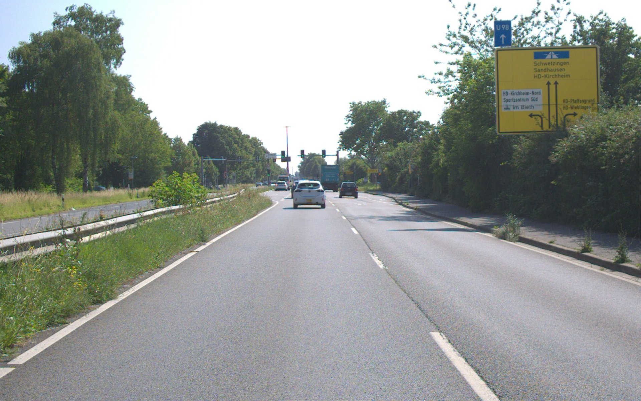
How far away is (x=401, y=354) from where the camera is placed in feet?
32.7

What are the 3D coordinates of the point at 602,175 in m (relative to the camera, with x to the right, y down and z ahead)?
(7.98, -0.57, 32.12)

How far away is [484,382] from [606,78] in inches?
1284

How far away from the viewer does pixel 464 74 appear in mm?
52259

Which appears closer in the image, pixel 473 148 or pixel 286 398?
pixel 286 398

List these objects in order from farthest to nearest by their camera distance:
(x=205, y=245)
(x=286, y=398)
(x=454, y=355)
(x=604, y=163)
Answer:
(x=604, y=163), (x=205, y=245), (x=454, y=355), (x=286, y=398)

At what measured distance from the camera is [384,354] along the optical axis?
998cm

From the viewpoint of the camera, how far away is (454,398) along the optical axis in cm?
808

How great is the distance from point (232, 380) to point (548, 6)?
1763 inches

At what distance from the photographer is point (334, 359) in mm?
9792

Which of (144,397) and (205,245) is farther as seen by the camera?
(205,245)

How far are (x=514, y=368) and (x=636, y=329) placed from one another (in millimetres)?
3032

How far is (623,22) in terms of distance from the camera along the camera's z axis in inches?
1815

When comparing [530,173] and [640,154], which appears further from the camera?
[530,173]

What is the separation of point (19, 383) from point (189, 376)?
1.27m

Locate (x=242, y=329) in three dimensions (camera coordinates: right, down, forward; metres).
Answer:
(-0.76, 1.33, 11.49)

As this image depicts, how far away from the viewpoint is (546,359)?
32.0ft

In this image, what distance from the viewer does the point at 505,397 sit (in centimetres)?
811

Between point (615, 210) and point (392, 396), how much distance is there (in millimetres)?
23390

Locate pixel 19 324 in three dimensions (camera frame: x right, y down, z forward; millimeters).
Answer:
(-2640, 1122, 10094)

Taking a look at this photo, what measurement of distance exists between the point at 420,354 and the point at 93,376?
116 inches

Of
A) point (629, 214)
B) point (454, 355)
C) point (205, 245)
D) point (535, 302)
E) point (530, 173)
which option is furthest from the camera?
point (530, 173)

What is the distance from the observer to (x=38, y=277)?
1241 centimetres
